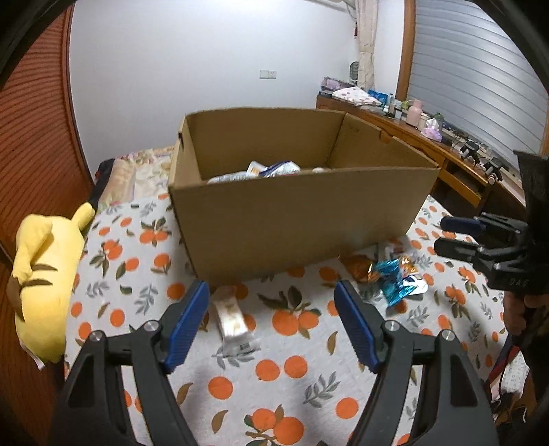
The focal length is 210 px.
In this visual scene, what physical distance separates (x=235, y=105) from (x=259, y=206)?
2042mm

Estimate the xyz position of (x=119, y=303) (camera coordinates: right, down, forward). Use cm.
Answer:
(-16.6, 8.3, 17.4)

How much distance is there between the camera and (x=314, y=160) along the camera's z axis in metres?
0.414

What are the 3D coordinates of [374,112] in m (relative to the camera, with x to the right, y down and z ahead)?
(0.865, -0.982, 1.453)

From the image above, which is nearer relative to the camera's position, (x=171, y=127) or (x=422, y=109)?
(x=422, y=109)

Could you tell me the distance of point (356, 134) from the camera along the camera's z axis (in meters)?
0.343

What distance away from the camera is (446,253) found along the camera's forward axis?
14.3cm

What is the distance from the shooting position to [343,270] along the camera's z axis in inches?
9.20

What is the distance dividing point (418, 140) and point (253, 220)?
59.22 inches

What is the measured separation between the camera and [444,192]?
44.32 inches

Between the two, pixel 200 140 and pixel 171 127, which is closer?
pixel 200 140

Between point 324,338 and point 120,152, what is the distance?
2235 millimetres

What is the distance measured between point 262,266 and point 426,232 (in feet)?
0.972

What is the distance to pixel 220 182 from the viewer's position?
12.5cm

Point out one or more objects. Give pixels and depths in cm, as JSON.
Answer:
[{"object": "wrappers", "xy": [394, 278], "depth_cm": 20.4}, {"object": "cardboard box", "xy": [302, 219], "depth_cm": 17.4}]

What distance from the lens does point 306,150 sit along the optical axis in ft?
1.290

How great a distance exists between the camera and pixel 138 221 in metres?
0.272

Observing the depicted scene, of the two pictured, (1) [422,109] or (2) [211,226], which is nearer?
(2) [211,226]
